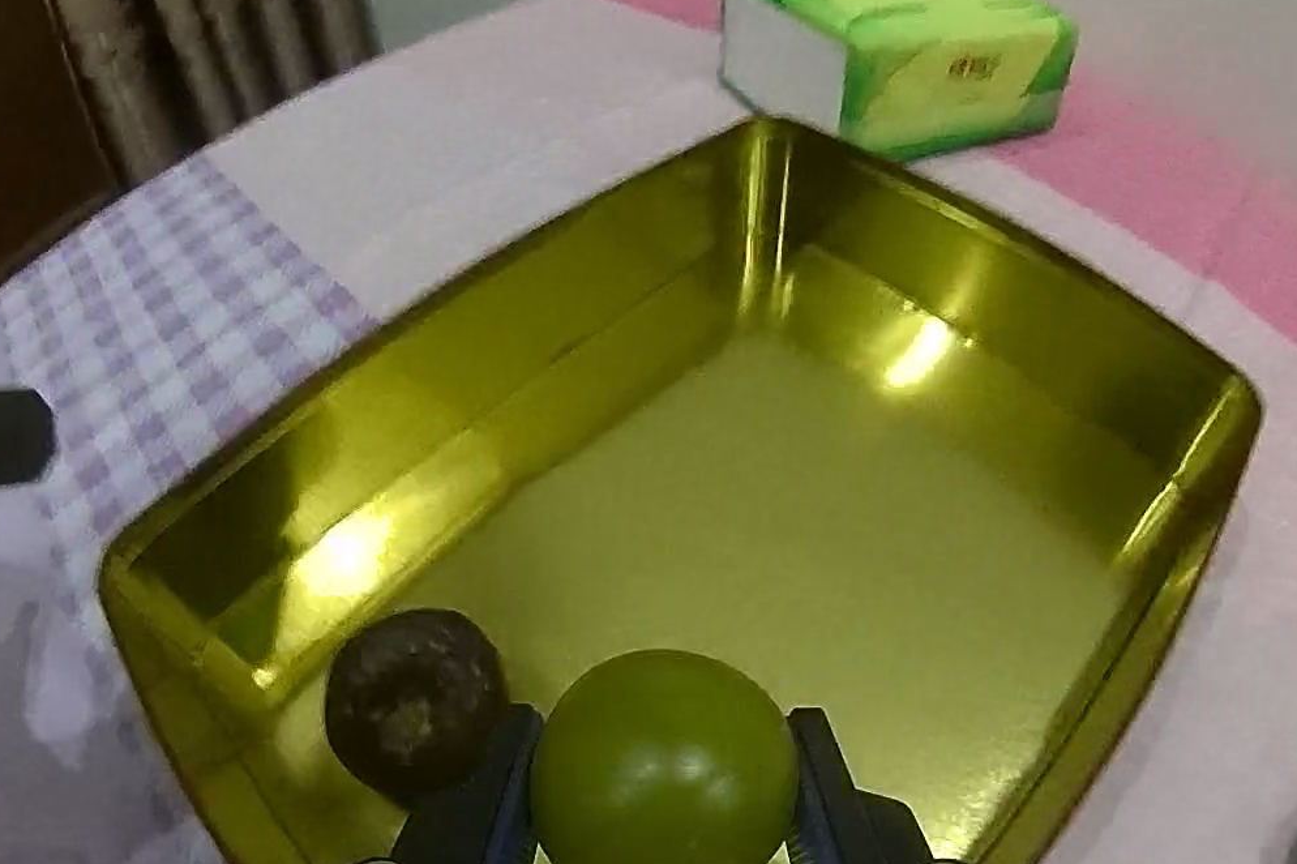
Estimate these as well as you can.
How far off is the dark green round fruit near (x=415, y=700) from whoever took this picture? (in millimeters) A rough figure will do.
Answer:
153
